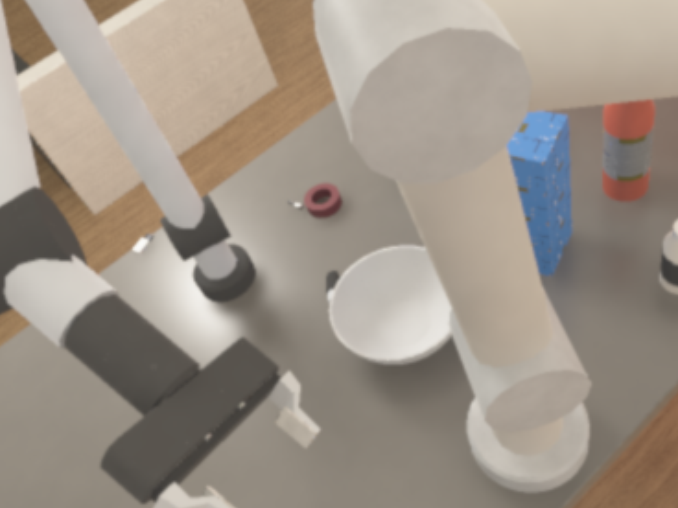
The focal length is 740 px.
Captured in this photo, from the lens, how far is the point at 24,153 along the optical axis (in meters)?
0.51

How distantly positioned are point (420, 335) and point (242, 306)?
0.26 metres

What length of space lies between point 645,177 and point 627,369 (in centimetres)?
27.1

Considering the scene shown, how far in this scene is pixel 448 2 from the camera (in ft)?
1.18

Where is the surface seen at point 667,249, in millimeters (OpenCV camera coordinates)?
(377, -5, 824)

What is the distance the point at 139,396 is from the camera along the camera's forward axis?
0.46 metres

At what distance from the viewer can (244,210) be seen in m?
1.15

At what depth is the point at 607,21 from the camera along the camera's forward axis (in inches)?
15.38

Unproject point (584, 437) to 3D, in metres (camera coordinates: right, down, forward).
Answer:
(0.256, 0.191, 0.754)

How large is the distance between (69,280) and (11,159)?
0.320 feet

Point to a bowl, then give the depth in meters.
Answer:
(391, 306), 0.959 meters

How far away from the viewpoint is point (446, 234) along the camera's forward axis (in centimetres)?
48.3

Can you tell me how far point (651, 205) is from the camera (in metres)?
0.95

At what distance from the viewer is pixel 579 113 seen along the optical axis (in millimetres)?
1094

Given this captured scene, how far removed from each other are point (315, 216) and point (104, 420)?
40.1 centimetres
